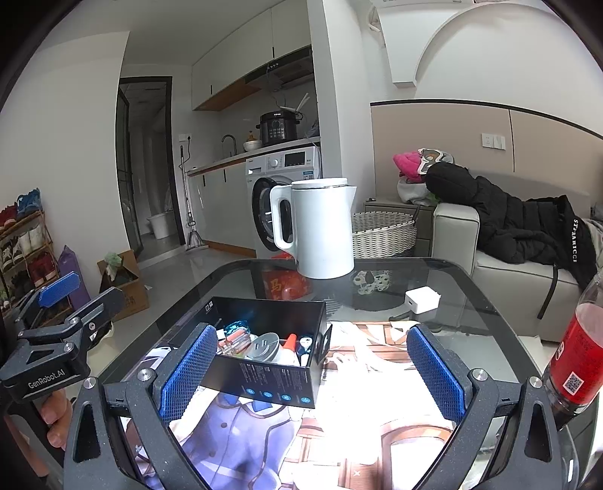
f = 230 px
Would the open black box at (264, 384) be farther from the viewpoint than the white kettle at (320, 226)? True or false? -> False
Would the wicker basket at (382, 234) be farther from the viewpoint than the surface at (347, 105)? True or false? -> False
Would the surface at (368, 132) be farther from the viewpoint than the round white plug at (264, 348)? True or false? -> True
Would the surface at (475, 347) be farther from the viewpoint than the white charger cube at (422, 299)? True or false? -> False
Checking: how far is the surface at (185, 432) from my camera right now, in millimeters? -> 176
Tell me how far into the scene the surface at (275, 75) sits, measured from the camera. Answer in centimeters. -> 145.5
